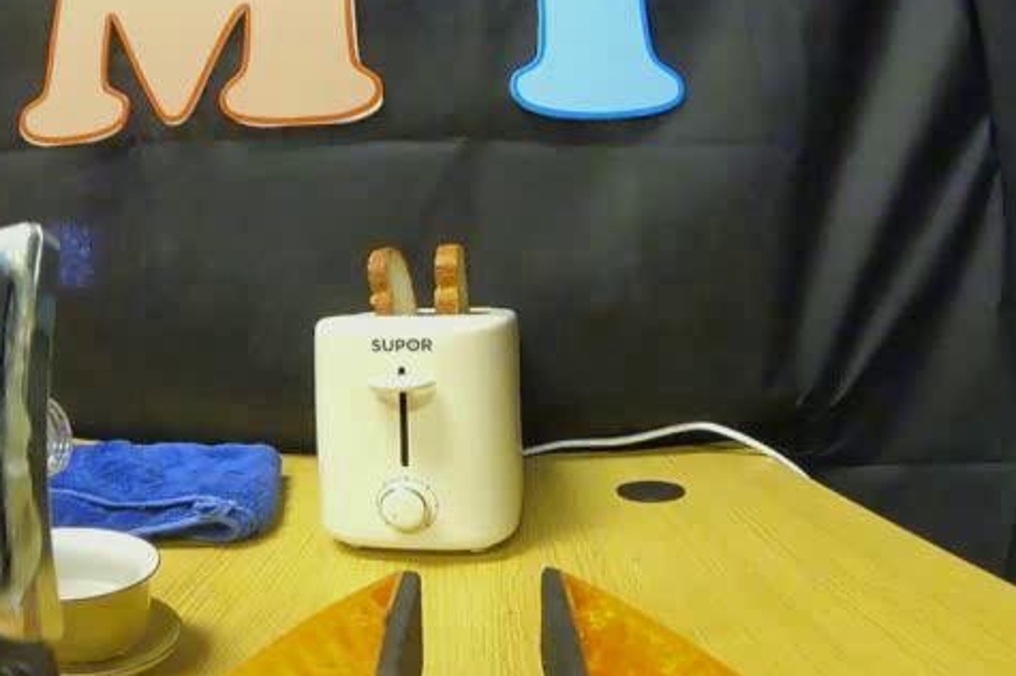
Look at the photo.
1. Picture this frame reflected across its vertical center line. On which side of the white toaster, left or right, does the white teacup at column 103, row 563 land?
a. left
b. right
b
2. Which has less clearance from the photo's bottom edge, the white teacup or the white toaster?
a. the white teacup
b. the white toaster
a
3. Counting sideways only, which of the white toaster or the white teacup sits farther from the right side of the frame?
a. the white teacup
b. the white toaster
a
4. Compared with the white teacup, does the white toaster need the focus ring turned more toward infinity?
a. yes
b. no
a
5. Leaving out the nearer of the white toaster and the white teacup to the camera, is the white toaster the one left?
a. no
b. yes
b
